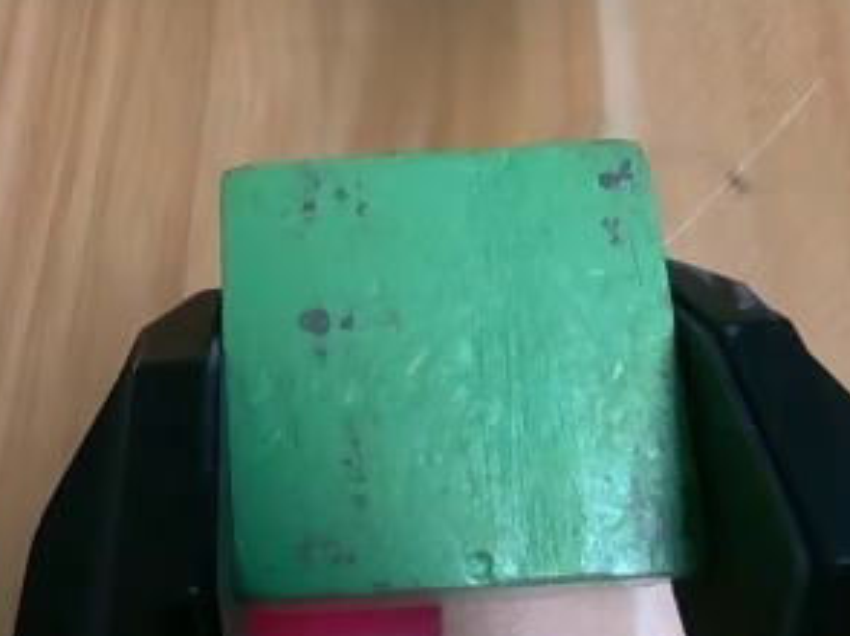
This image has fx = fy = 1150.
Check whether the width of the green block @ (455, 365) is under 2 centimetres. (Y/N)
N
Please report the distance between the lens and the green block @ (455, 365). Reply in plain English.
Roughly 10.1 centimetres from the viewpoint.
